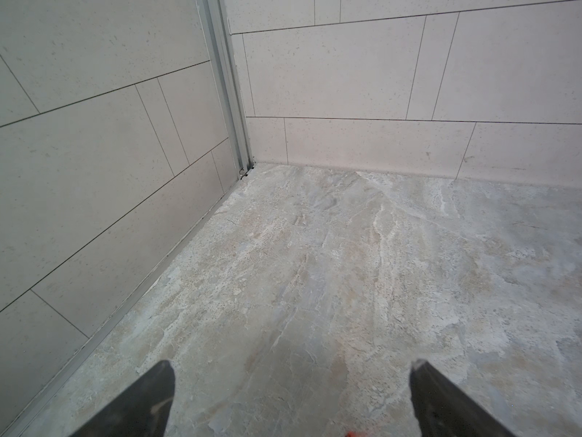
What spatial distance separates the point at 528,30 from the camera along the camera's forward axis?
0.309 meters

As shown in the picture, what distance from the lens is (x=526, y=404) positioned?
166mm

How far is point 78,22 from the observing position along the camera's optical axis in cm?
25.7

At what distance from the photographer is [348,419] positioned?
168 millimetres

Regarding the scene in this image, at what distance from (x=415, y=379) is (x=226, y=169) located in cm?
47.8

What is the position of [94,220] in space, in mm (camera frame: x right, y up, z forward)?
(-231, -3, 288)

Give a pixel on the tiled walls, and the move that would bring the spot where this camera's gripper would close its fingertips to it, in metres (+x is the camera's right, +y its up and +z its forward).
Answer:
(369, 75), offset (0.122, 0.261, 0.298)

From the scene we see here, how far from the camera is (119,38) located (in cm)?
29.4

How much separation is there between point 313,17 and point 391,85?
14.7 centimetres

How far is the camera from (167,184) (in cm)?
37.9

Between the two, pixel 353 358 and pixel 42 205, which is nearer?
pixel 353 358

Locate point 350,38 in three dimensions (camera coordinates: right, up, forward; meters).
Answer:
(0.087, 0.245, 0.371)

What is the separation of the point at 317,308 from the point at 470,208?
0.256 m

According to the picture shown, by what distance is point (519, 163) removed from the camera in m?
0.380

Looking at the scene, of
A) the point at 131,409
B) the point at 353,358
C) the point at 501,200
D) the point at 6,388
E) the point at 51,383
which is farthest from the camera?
the point at 501,200

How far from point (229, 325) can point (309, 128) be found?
0.356m

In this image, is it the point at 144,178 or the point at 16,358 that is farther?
the point at 144,178

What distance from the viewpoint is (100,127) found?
0.284 meters
